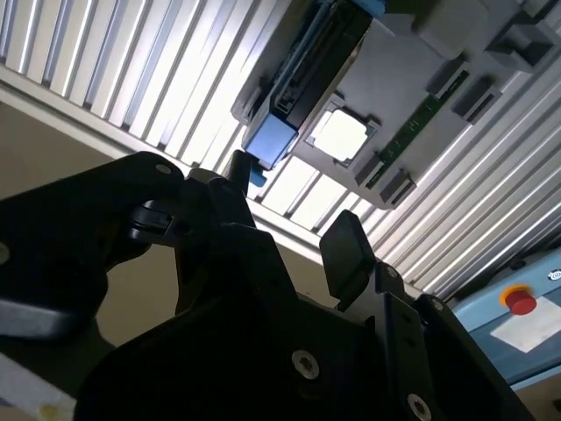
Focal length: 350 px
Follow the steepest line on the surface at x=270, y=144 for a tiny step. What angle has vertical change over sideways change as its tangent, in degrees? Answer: approx. 1 degree
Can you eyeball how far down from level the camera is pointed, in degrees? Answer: approx. 59 degrees
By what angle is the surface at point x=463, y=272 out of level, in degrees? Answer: approx. 0 degrees
